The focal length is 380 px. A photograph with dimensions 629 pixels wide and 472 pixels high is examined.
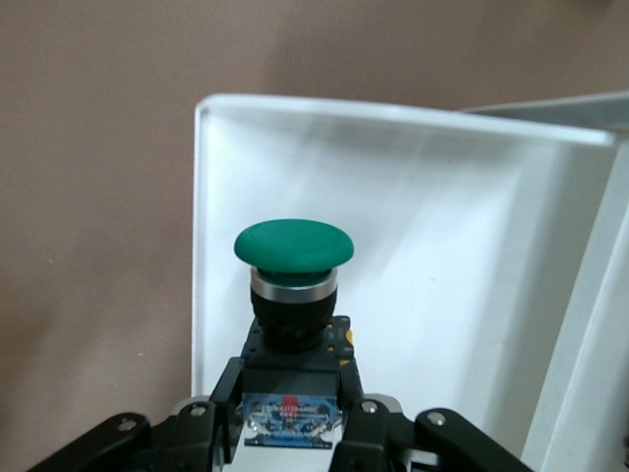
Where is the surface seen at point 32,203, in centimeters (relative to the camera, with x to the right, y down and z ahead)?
(-19.0, -2.3, 25.2)

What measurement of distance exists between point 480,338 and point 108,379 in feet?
0.921

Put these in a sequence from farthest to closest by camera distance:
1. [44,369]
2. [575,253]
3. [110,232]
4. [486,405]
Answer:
[44,369] > [110,232] > [486,405] > [575,253]

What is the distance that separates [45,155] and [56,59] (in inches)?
2.37

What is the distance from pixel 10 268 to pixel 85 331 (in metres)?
0.067

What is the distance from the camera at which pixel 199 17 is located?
235mm

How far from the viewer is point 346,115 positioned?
0.190 metres

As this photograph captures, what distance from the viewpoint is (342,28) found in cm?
24.9

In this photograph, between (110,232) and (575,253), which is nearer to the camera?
(575,253)

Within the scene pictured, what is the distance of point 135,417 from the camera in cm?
11.0

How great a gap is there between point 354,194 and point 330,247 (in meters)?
0.086

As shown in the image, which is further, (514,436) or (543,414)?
(514,436)

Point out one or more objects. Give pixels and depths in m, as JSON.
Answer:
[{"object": "button", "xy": [294, 259], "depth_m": 0.114}]

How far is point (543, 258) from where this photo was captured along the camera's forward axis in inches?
8.72

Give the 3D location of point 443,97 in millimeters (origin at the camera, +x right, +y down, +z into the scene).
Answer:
(91, -101, 273)

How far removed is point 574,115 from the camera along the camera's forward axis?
221 millimetres

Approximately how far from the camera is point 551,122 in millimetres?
241

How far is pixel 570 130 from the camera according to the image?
19.6 centimetres
